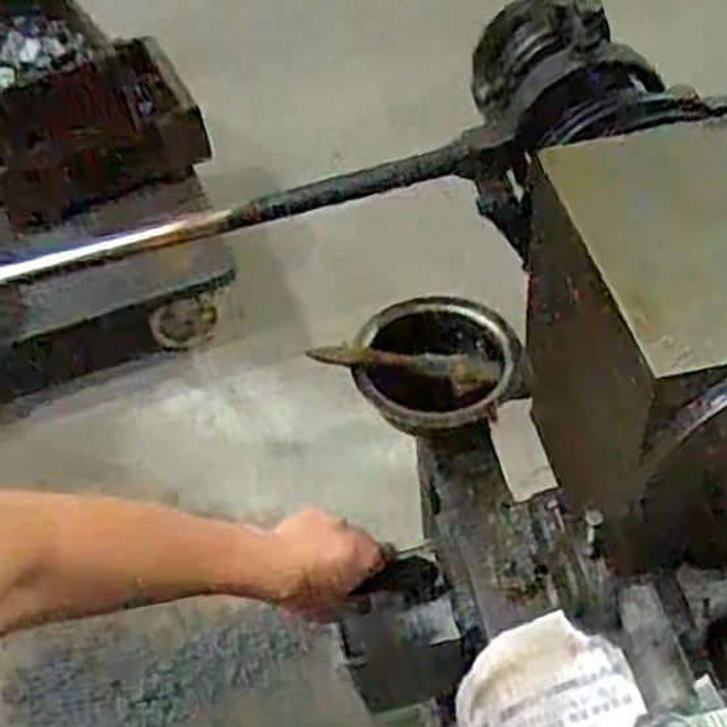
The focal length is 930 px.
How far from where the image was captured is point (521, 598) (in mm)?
670

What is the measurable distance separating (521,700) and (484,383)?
9.52 inches

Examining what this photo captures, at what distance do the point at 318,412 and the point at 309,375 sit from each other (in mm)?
73

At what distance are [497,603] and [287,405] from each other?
1161 millimetres

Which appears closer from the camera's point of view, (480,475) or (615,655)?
(615,655)

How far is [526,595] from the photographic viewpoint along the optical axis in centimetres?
66.9

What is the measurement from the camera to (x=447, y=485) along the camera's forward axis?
759mm

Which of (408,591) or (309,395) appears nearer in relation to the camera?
(408,591)

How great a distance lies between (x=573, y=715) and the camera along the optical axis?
0.575 m

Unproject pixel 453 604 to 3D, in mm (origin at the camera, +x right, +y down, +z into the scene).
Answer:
(67, 180, 687)

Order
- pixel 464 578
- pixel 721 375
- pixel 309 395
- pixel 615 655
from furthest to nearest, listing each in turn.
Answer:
pixel 309 395 > pixel 464 578 > pixel 615 655 > pixel 721 375

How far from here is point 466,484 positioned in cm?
76.0

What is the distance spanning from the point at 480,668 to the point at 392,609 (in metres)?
0.100

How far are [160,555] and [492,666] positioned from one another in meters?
0.257

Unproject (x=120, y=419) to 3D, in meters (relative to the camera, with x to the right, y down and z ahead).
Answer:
(-0.473, 0.109, 1.833)

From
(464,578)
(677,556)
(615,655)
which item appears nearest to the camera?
(677,556)

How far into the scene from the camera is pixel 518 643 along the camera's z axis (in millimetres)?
626

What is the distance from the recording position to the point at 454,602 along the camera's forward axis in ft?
2.246

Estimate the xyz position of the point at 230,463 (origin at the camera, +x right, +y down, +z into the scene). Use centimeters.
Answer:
(-26.2, 19.8, 184.8)

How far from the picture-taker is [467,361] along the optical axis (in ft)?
2.427

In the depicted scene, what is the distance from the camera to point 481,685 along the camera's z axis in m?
0.639

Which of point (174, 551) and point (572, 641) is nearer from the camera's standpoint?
point (174, 551)
